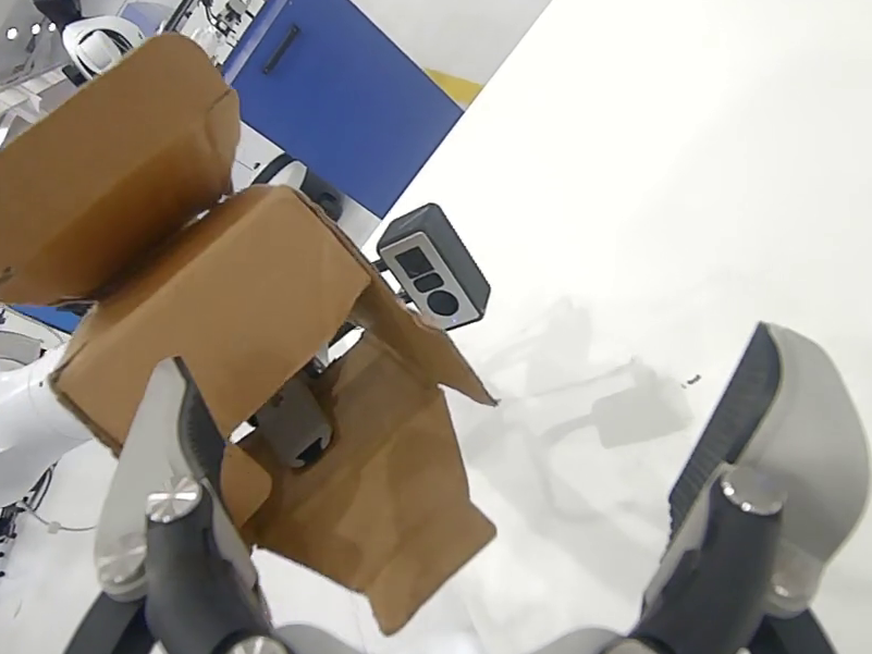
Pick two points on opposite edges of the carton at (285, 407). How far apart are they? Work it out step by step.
Actual size ≈ 16.1 cm
Edge pixels: (40, 122), (439, 585)
Apparent size = √((439 − 40)² + (585 − 122)²) = 611 px
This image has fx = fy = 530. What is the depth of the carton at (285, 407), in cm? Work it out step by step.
Distance from the camera = focal length × actual size ÷ apparent size = 530 × 16.1 ÷ 611 = 14.0 cm
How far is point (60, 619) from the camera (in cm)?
276.8
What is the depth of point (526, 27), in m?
2.17
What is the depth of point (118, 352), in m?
0.13
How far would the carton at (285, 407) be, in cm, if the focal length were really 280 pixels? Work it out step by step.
Distance from the camera = focal length × actual size ÷ apparent size = 280 × 16.1 ÷ 611 = 7.4 cm
